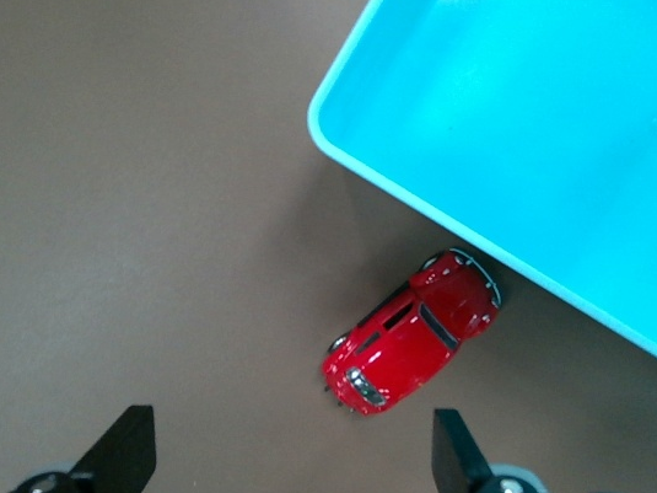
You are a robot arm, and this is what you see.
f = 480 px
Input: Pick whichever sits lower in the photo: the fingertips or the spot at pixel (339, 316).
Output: The fingertips are lower in the photo.
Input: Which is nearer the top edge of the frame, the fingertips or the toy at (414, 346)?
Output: The toy at (414, 346) is nearer the top of the frame than the fingertips.
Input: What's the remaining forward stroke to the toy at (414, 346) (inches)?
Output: The toy at (414, 346): 3.4 in.
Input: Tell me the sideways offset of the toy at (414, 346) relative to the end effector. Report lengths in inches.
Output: 2.2 in to the right.
